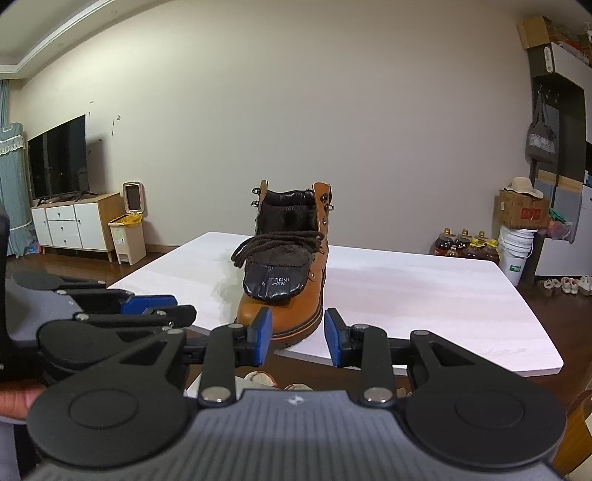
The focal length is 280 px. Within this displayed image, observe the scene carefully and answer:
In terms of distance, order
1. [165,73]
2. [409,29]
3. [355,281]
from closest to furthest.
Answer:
1. [355,281]
2. [409,29]
3. [165,73]

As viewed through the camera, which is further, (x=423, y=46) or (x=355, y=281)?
(x=423, y=46)

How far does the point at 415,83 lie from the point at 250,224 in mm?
1560

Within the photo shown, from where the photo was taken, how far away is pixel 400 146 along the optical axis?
1653 millimetres

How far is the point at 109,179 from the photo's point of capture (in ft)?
6.59

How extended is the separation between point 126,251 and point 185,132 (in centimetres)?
107.0

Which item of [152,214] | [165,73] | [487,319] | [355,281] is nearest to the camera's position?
[487,319]

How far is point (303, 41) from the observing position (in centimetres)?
147.1

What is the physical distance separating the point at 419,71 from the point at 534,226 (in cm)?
136.1

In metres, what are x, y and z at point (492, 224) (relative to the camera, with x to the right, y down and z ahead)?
(1.478, -0.206, 1.723)

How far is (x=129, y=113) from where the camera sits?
177.9cm

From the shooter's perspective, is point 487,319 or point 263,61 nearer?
point 487,319

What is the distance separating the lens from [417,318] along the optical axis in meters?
0.34

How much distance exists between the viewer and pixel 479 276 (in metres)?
0.43

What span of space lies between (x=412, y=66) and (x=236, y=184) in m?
1.51

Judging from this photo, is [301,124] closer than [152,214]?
Yes

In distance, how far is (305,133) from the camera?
1.71 m

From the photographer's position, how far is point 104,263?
1.97m

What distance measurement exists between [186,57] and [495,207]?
261.5 centimetres

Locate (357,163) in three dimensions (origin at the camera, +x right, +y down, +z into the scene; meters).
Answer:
(0.379, -0.580, 1.736)

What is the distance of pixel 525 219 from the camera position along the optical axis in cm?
142.2

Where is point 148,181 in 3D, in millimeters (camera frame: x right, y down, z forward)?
(-1248, -569, 1966)

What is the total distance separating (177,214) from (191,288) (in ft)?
6.13
